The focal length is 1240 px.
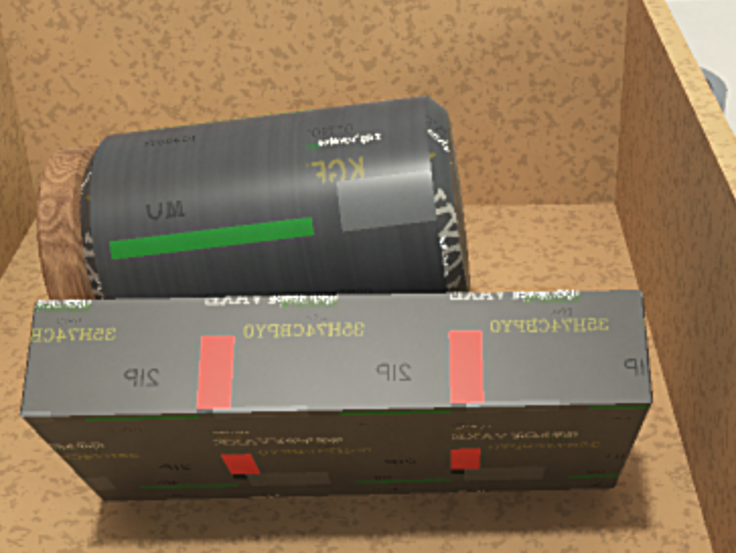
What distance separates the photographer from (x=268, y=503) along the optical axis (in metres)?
0.429

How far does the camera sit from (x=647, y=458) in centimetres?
43.7

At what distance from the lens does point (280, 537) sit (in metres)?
0.414

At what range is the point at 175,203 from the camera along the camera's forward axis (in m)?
0.413

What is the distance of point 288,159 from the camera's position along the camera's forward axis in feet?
1.355

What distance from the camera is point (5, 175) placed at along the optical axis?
57.6 centimetres

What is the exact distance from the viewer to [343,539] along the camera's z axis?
41.1 cm
